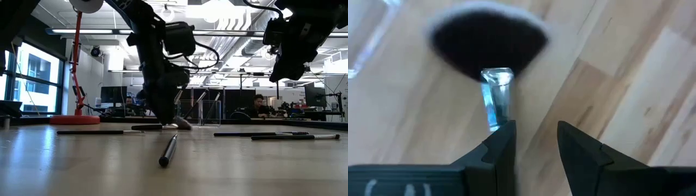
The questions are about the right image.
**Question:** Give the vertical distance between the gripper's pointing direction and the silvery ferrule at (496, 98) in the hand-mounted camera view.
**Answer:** 19 millimeters up

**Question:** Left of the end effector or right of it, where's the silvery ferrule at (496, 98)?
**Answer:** Left

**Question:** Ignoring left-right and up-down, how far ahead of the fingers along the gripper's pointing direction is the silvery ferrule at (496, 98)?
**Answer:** 7 millimeters

